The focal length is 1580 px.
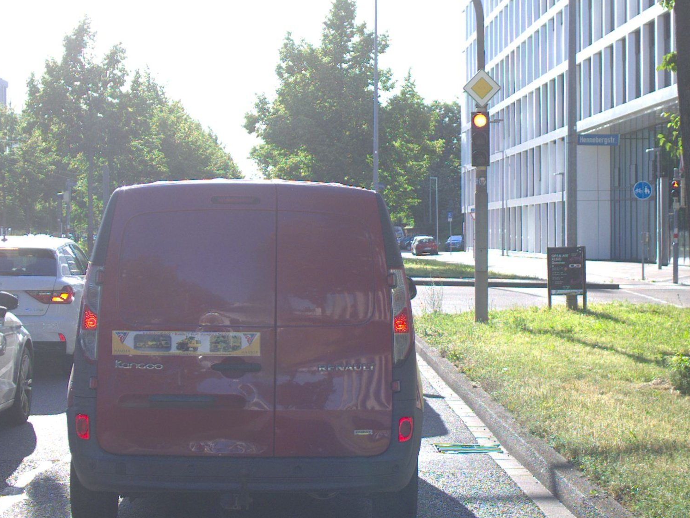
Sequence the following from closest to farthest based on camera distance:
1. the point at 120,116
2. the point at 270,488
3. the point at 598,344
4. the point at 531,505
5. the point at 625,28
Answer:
the point at 270,488, the point at 531,505, the point at 598,344, the point at 120,116, the point at 625,28

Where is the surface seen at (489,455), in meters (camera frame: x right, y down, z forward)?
(1.03, 1.40, 11.37)

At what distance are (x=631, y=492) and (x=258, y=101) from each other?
61.8 metres

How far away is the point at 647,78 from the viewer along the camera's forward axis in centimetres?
6791

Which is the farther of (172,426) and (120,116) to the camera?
(120,116)

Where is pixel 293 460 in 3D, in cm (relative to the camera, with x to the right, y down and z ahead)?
(-24, 95, 747)

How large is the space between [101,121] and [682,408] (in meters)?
56.7

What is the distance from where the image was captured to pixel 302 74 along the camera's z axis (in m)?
69.1

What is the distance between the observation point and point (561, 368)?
16034mm

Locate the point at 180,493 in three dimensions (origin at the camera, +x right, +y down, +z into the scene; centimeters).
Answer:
(-77, 109, 743)

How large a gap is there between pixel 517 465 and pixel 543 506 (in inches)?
64.8

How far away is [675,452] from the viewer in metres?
10.1

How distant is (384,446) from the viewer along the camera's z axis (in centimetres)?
754

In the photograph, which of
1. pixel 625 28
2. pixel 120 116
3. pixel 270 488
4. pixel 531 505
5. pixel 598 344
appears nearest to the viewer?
pixel 270 488

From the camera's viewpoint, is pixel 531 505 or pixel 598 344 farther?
pixel 598 344

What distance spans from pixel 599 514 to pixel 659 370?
26.5ft

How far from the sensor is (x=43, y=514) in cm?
860

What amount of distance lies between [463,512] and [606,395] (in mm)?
4954

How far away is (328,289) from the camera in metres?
7.49

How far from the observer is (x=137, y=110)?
6822 cm

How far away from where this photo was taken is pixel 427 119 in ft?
218

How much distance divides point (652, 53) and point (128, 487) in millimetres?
62691

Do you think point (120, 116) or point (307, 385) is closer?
point (307, 385)
